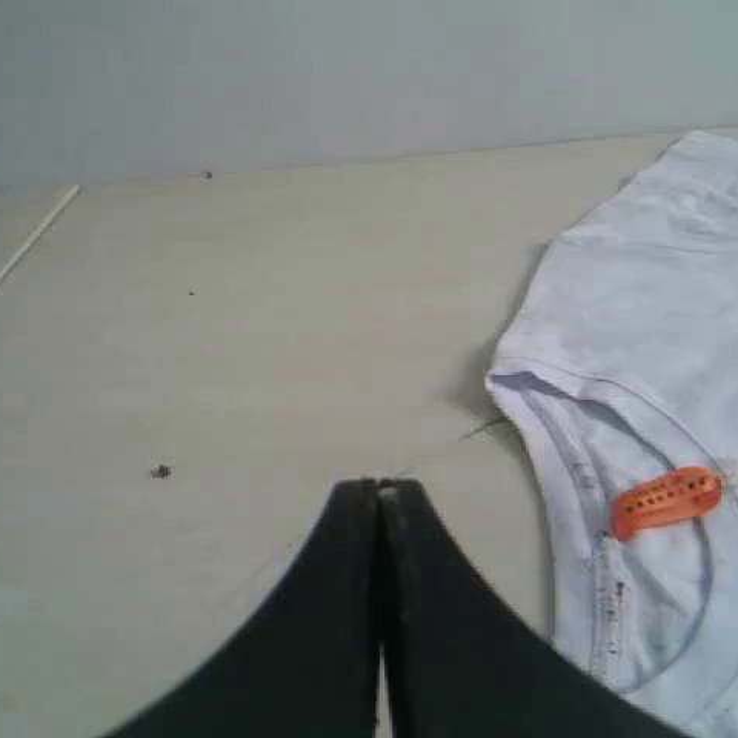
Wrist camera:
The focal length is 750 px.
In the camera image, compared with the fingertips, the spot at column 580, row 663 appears lower.
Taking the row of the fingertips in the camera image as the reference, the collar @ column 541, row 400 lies above it.
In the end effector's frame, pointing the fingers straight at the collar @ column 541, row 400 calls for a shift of 88 mm to the right and 98 mm down.
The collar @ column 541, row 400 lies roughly 288 mm from the fingertips.
